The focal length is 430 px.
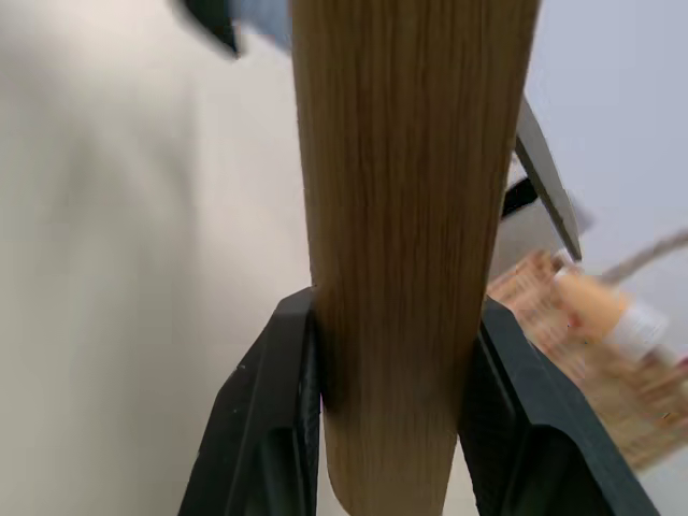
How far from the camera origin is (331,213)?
63 millimetres

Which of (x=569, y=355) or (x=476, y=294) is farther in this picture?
(x=569, y=355)

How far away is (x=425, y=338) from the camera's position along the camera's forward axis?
7.0 cm

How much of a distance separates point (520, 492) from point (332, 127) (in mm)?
60

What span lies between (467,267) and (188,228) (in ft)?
0.62

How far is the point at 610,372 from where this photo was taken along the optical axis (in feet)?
0.88

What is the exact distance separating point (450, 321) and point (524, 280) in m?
0.29

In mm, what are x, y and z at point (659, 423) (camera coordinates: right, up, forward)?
(203, -104, 265)

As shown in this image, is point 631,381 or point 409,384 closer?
point 409,384

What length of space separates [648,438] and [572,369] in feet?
0.20

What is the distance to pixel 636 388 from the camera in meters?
0.26

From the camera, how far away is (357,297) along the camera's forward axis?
68 mm

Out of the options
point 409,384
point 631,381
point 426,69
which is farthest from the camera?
point 631,381

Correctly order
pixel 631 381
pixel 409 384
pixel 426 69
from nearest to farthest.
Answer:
1. pixel 426 69
2. pixel 409 384
3. pixel 631 381

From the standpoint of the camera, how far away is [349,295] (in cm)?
6.8

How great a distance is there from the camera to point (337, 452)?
0.09 metres

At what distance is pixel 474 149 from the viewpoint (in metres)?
0.06

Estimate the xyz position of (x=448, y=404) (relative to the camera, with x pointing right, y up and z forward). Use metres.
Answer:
(0.020, -0.027, 0.079)

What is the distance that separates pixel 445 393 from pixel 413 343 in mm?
14

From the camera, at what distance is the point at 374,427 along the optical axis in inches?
3.23

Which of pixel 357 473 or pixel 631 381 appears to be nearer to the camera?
pixel 357 473

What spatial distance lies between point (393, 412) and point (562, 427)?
0.03 m

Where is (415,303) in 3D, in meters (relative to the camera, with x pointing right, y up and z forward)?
(0.012, -0.007, 0.067)
